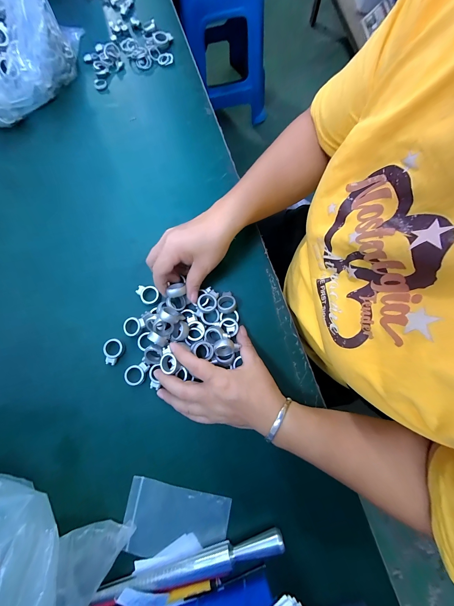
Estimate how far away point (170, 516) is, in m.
0.285
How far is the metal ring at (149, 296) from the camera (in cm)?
33.7
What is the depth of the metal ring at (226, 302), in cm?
33.2
